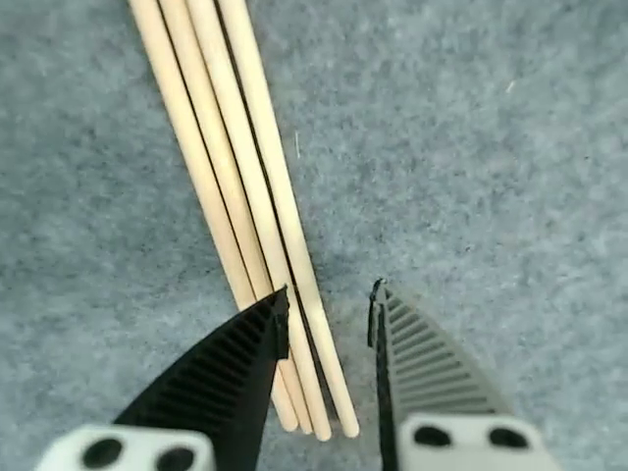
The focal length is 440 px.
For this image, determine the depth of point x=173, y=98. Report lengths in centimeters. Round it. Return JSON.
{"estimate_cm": 11}
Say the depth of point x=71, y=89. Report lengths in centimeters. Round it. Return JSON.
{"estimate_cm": 11}
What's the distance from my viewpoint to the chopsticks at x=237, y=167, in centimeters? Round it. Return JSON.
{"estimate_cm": 12}
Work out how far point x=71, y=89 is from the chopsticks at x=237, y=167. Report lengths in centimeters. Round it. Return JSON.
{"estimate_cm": 4}
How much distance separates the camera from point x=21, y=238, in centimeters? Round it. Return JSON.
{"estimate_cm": 13}
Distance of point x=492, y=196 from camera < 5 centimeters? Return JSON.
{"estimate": false}
